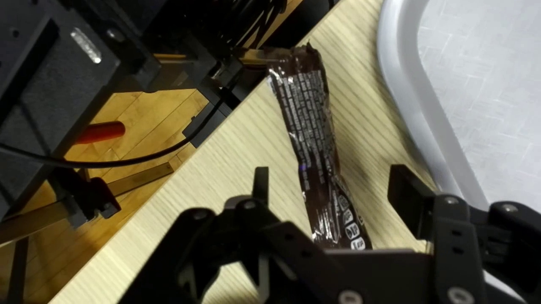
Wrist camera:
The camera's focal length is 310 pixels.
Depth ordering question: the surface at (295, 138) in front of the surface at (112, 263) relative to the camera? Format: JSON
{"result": true}
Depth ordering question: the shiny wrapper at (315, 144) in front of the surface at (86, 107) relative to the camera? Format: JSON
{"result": true}
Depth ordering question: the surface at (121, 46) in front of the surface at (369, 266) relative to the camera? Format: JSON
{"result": false}
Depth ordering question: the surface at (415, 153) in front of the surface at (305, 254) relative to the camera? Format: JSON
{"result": false}
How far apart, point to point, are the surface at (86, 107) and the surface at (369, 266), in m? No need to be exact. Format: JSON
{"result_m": 0.20}
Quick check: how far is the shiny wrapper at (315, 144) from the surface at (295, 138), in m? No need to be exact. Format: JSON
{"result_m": 0.01}
